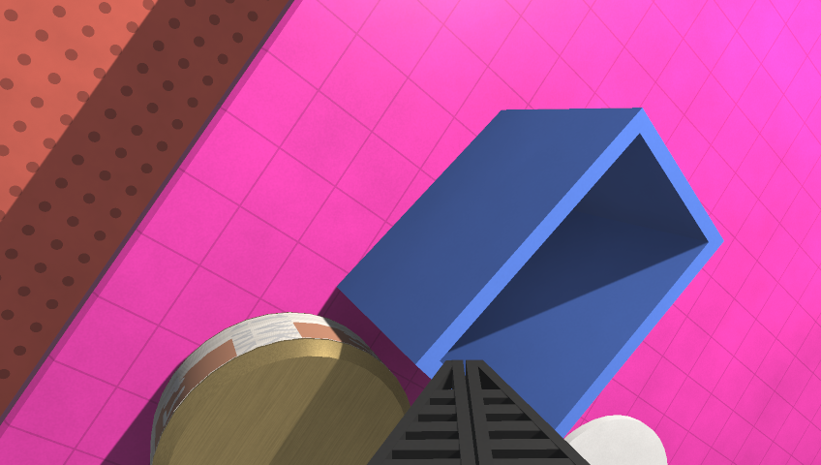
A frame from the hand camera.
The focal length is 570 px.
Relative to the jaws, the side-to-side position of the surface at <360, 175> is 3.2cm left.
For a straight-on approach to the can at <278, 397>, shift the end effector 5.3cm left and 3.1cm down.
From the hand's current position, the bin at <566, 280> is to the right.
